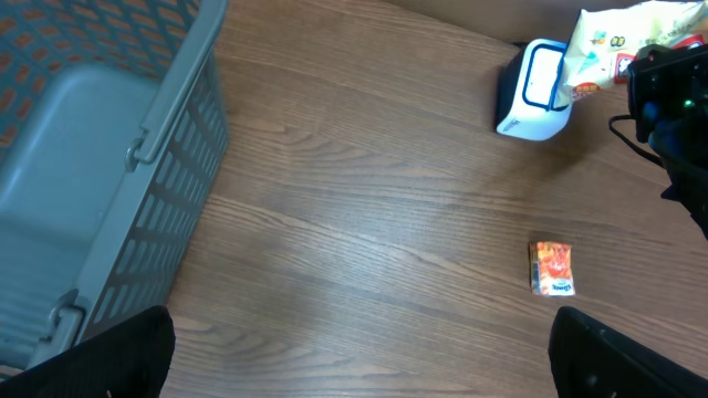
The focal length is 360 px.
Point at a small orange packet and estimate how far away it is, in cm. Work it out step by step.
Position in the image: (549, 253)
Endpoints: (550, 241), (553, 295)
Size in pixels = √((553 - 550)² + (295 - 241)²) = 54 px
True size ≈ 7.6 cm
Depth = focal length · true size / size in pixels = 360 · 7.6 / 54 = 50.7 cm
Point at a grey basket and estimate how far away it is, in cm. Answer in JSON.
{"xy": [114, 134], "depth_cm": 47.2}
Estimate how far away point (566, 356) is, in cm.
7.9
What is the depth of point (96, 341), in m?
0.073
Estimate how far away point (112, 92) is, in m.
0.479
